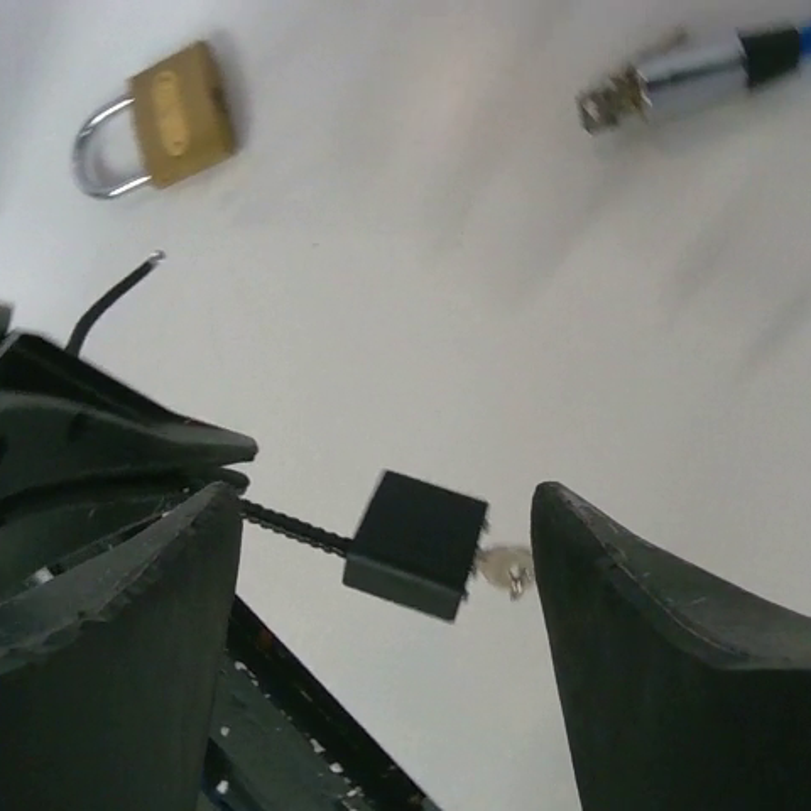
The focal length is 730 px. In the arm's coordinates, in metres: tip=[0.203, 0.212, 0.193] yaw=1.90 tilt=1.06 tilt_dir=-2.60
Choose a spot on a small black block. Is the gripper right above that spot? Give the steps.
Small black block: pixel (423, 524)
Going straight down, the gripper lands at: (446, 495)
Gap right in the image ≈ -0.004 m
Gap up in the image ≈ -0.007 m
Image right, in the arm's axes = (cos(yaw), sin(yaw)) = (cos(1.90), sin(1.90)) = (-0.323, 0.946)
Image up, in the arm's axes = (-sin(yaw), cos(yaw)) = (-0.946, -0.323)
Move = gap right · image right + gap up · image up = -0.004 · (-0.323, 0.946) + (-0.007) · (-0.946, -0.323) = (0.008, -0.002) m
New position = tip + move = (0.203, 0.212) + (0.008, -0.002) = (0.211, 0.210) m
Length of the move = √(0.008² + (-0.002)²) = 0.008 m
Lined up (within 0.02 m)? 0.008 < 0.02, so yes
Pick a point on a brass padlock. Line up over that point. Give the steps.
Brass padlock: pixel (173, 100)
Going straight down, the gripper lands at: (446, 495)
Gap right in the image ≈ -0.177 m
Gap up in the image ≈ 0.211 m
Image right, in the arm's axes = (cos(yaw), sin(yaw)) = (cos(1.90), sin(1.90)) = (-0.323, 0.946)
Image up, in the arm's axes = (-sin(yaw), cos(yaw)) = (-0.946, -0.323)
Move = gap right · image right + gap up · image up = -0.177 · (-0.323, 0.946) + 0.211 · (-0.946, -0.323) = (-0.142, -0.236) m
New position = tip + move = (0.203, 0.212) + (-0.142, -0.236) = (0.061, -0.024) m
Length of the move = √((-0.142)² + (-0.236)²) = 0.275 m
Lined up before moving (within 0.02 m)? 0.275 ≥ 0.02, so no
